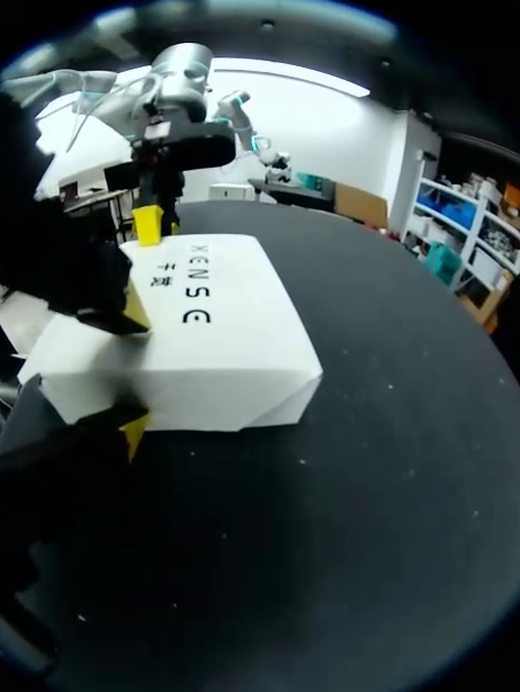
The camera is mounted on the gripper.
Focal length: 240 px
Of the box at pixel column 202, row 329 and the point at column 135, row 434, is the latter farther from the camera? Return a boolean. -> False
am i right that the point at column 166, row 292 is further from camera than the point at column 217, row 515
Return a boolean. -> True
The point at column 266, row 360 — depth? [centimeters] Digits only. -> 10
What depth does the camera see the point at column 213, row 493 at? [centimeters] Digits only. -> 10
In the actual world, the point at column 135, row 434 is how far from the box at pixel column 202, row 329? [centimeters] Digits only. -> 6
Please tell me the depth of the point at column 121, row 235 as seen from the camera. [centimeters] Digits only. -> 206
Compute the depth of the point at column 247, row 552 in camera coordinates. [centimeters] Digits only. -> 8
